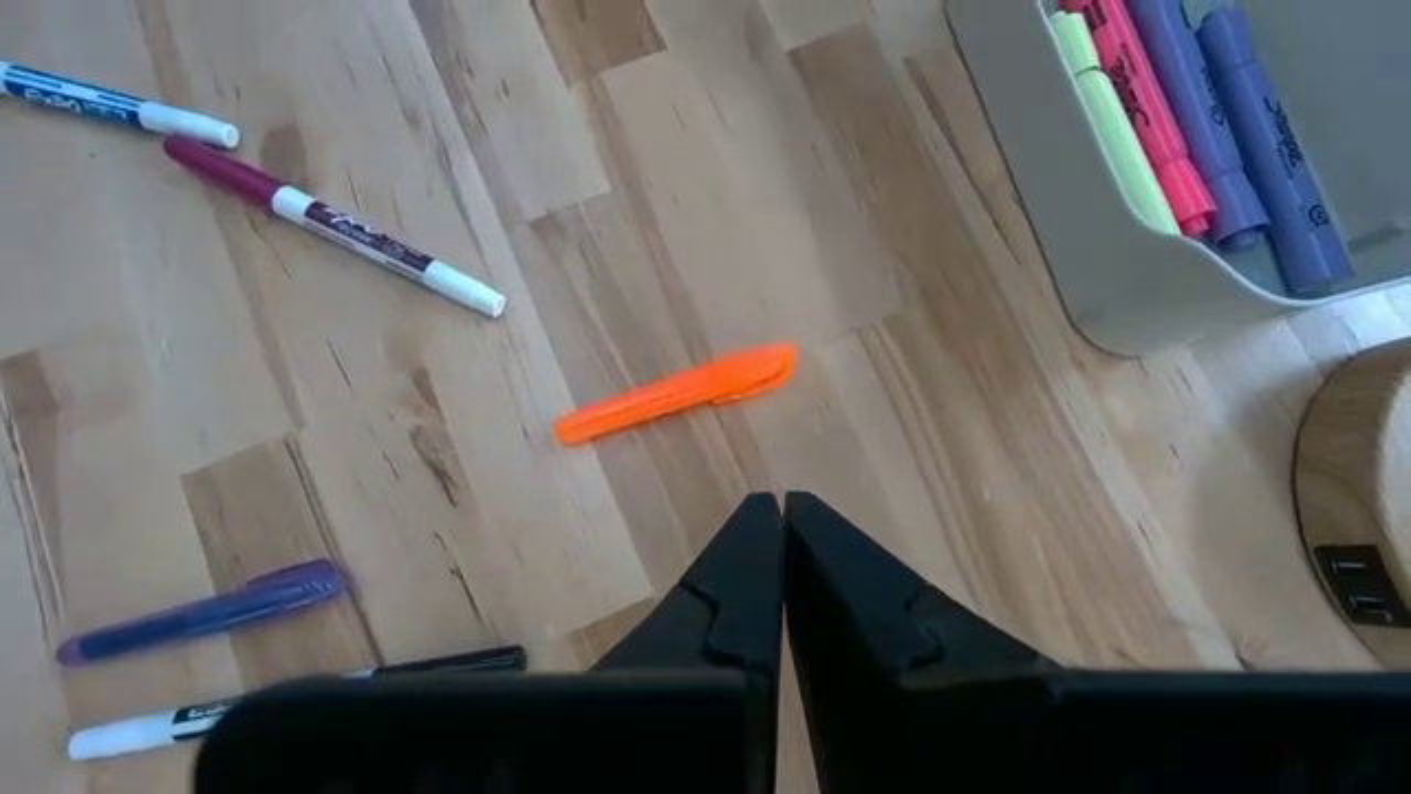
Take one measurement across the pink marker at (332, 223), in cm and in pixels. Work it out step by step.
True size ≈ 14.0 cm
Edge pixels: (164, 142), (503, 306)
Size in the image = √((503 - 164)² + (306 - 142)²) = 377 px
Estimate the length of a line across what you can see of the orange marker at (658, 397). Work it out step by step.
True size ≈ 8.8 cm
Edge pixels: (556, 426), (797, 360)
Size in the image = √((797 - 556)² + (426 - 360)²) = 250 px
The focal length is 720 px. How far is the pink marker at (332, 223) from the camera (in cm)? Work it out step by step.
Depth = focal length · true size / size in the image = 720 · 14.0 / 377 = 26.7 cm
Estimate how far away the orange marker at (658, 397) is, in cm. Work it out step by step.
Depth = focal length · true size / size in the image = 720 · 8.8 / 250 = 25.3 cm
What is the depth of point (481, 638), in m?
0.235
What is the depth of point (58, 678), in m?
0.224
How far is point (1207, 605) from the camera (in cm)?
25.4
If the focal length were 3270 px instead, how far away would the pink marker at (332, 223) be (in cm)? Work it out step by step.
Depth = focal length · true size / size in the image = 3270 · 14.0 / 377 = 121.4 cm
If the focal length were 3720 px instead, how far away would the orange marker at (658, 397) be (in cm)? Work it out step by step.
Depth = focal length · true size / size in the image = 3720 · 8.8 / 250 = 130.9 cm
